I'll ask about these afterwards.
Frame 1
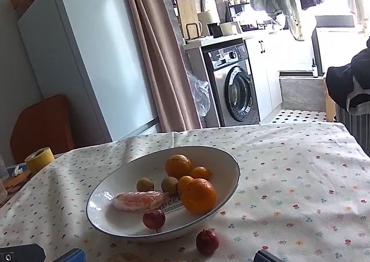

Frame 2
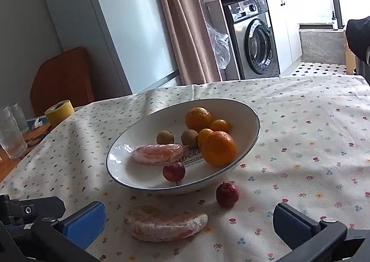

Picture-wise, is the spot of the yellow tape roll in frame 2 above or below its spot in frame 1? above
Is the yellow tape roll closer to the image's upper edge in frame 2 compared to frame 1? yes
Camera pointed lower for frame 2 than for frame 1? yes
